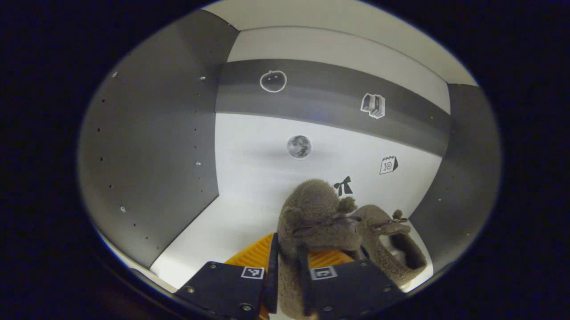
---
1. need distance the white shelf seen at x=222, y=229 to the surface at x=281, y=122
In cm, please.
approx. 24.3 centimeters
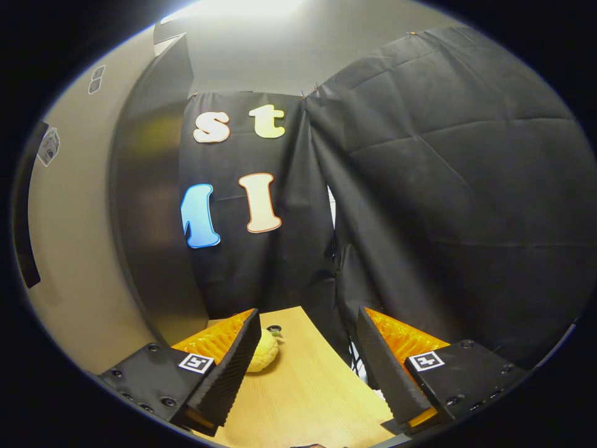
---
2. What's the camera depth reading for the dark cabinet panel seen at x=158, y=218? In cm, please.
approx. 35.4 centimeters
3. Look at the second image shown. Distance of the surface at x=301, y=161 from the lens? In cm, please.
approx. 99.1 centimeters
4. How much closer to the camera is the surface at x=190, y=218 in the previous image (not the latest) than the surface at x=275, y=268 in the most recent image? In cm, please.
75.7 centimeters
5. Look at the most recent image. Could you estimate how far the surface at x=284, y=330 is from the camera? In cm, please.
approx. 63.7 centimeters
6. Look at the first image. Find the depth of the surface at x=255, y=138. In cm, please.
approx. 24.3 centimeters
